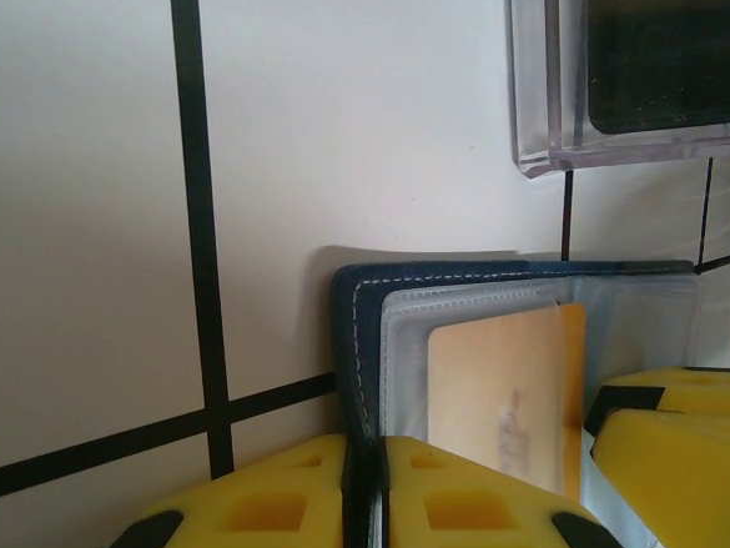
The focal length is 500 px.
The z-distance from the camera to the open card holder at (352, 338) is 0.087 meters.
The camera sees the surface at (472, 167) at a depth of 0.107 meters.
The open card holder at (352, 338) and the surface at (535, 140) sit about 0.068 meters from each other.
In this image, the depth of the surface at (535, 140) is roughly 0.117 meters.
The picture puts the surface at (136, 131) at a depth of 0.065 meters.
